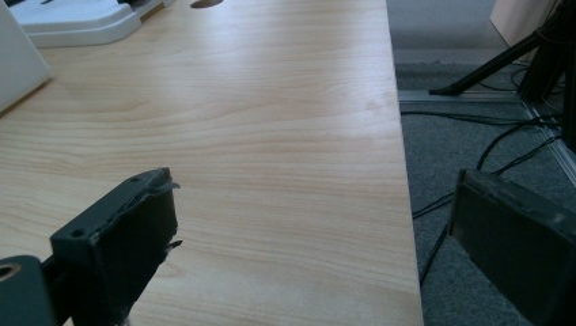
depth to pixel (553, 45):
93 cm
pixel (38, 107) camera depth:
27 cm
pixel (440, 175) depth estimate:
89 cm
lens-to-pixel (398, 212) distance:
14 cm
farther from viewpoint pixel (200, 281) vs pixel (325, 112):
pixel (325, 112)
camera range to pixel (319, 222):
15 cm
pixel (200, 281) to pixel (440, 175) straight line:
91 cm
